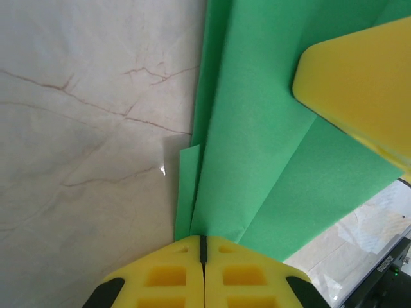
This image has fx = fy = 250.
sensor-to-plane @ 257,161 distance: 3 inches
closest between the spot at pixel 111,155 and the spot at pixel 316,170: the spot at pixel 111,155
the spot at pixel 302,22 camera depth: 3 inches
lens-to-spot at pixel 240,135 distance: 3 inches
the spot at pixel 275,178 camera depth: 4 inches
nearer to lens (the spot at pixel 393,257 / the spot at pixel 65,230): the spot at pixel 65,230
